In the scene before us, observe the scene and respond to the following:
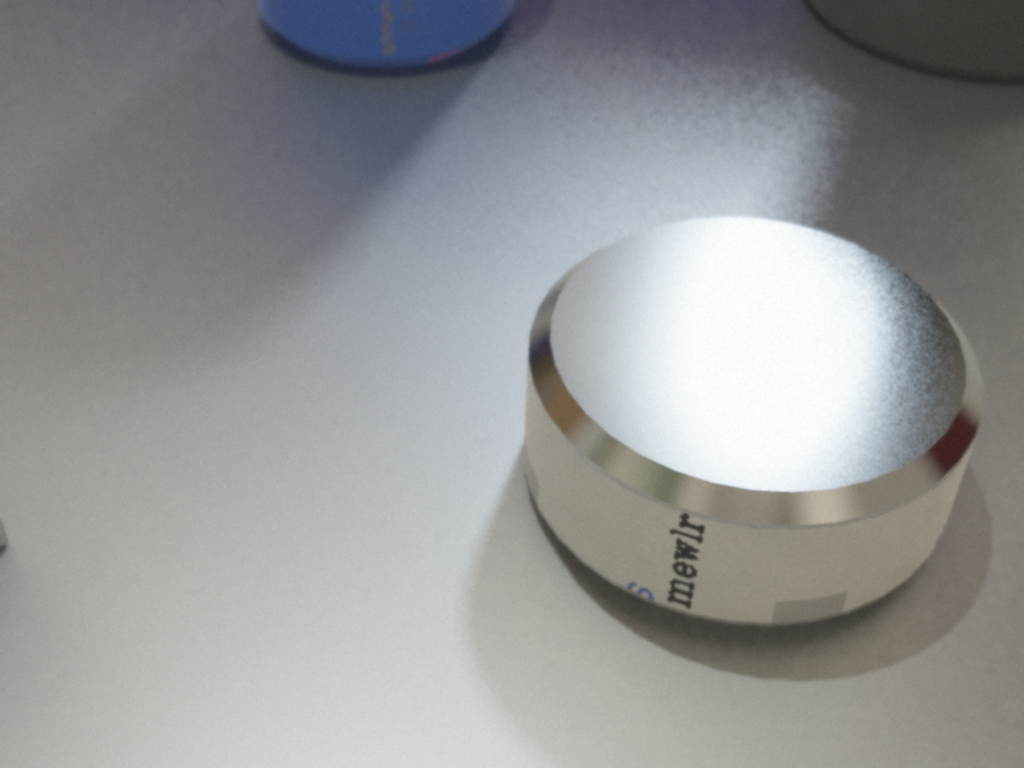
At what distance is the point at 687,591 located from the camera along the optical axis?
0.25 m

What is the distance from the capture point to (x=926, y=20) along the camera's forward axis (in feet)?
1.30

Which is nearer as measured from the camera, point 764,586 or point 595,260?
point 764,586

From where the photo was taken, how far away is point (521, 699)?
9.78 inches

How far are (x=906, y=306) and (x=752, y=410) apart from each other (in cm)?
4.5

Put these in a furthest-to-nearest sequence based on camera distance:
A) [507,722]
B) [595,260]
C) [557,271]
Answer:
1. [557,271]
2. [595,260]
3. [507,722]

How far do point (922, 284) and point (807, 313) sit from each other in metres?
0.08

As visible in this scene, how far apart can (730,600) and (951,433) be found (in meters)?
0.05

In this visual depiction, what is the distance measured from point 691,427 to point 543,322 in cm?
3.9

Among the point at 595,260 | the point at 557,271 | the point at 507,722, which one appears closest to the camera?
the point at 507,722

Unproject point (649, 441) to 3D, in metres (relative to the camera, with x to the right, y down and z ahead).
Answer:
(0.024, 0.010, 0.246)

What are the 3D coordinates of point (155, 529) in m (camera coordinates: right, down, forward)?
(-0.069, 0.028, 0.275)

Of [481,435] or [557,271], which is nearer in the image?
[481,435]

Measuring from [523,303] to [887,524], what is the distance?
112mm

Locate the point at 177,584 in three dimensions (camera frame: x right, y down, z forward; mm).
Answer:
(-62, 37, 265)

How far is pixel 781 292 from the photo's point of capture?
0.28m

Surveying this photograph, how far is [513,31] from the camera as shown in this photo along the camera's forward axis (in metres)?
0.42

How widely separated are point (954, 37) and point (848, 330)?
0.17 m

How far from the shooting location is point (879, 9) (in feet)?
1.33

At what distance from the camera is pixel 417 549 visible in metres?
0.27

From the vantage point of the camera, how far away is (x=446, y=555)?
0.892 ft

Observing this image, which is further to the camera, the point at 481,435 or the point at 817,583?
the point at 481,435

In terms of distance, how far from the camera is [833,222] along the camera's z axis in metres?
0.35
